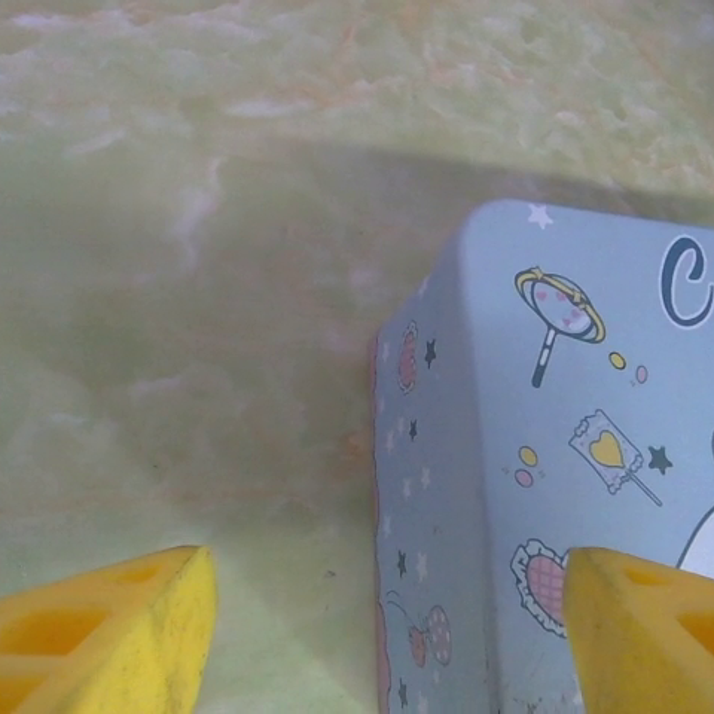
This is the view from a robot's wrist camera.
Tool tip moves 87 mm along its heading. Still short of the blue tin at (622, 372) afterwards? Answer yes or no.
no
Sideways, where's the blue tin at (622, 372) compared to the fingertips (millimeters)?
Maybe 48 mm right.
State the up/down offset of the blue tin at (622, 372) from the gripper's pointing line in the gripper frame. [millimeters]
10 mm up in the tool frame.
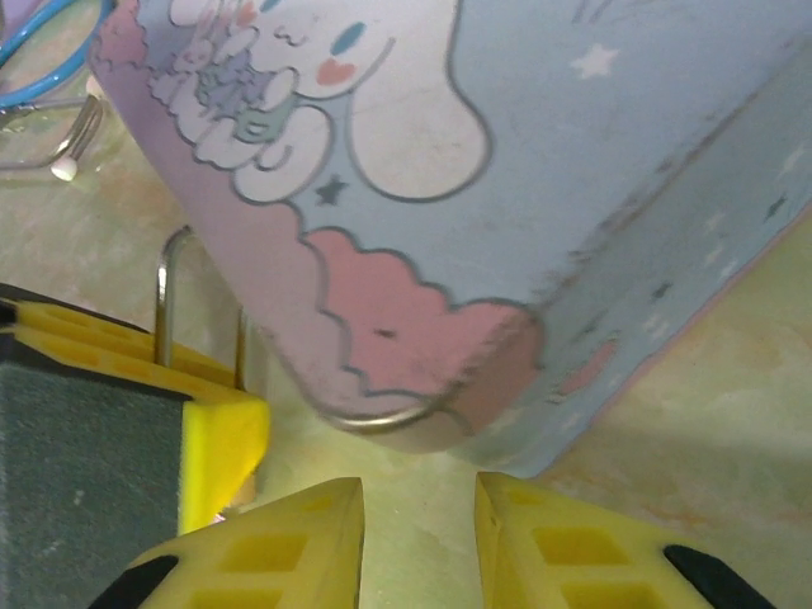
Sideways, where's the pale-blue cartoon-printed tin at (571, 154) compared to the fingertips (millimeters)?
Maybe 19 mm right.
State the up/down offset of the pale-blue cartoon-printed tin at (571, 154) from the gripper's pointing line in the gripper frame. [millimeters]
63 mm up in the tool frame.
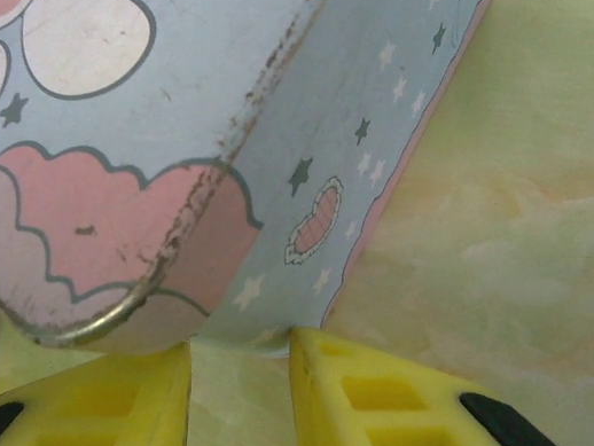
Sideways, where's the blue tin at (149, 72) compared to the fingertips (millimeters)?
Maybe 12 mm left.
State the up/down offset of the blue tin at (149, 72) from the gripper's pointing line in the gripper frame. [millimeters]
60 mm up in the tool frame.
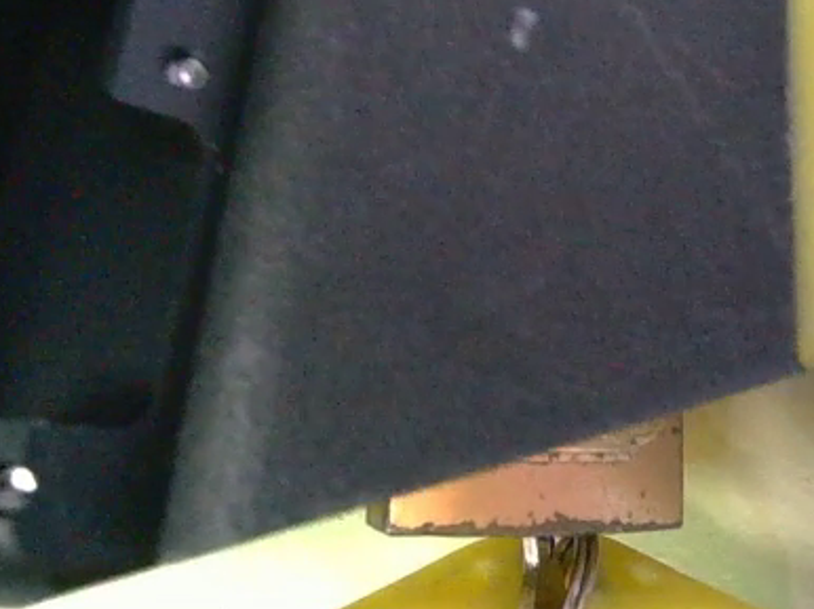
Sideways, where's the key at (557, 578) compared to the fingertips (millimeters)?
Maybe 1 mm right.
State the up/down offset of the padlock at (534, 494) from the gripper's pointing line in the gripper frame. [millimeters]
28 mm up in the tool frame.
